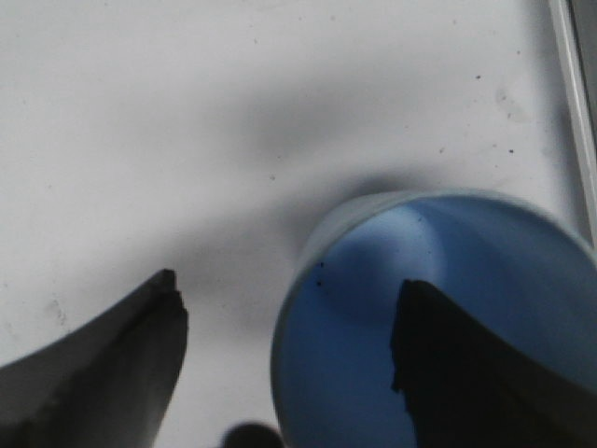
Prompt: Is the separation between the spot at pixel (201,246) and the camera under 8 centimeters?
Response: no

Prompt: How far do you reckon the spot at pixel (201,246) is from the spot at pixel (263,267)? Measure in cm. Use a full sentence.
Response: A string stretched from the spot at pixel (201,246) to the spot at pixel (263,267) would measure 2.5 centimeters.

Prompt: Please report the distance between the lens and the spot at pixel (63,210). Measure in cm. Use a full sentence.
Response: Looking through the camera, the spot at pixel (63,210) is about 17.1 centimeters away.

